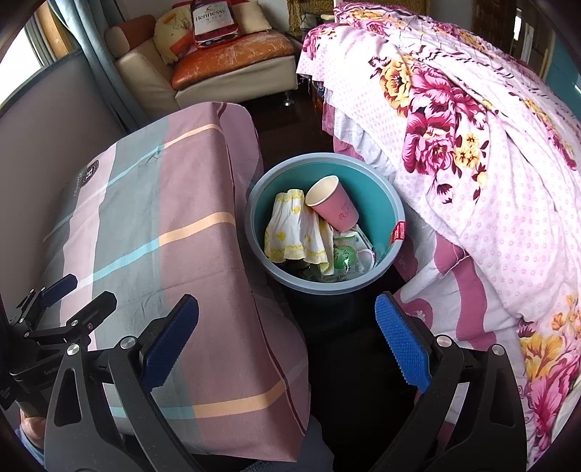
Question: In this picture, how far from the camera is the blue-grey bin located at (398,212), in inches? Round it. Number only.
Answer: 12

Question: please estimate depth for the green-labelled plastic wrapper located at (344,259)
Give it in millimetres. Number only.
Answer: 348

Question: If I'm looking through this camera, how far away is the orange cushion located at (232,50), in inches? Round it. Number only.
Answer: 33

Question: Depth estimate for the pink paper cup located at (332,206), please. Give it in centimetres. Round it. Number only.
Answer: 36

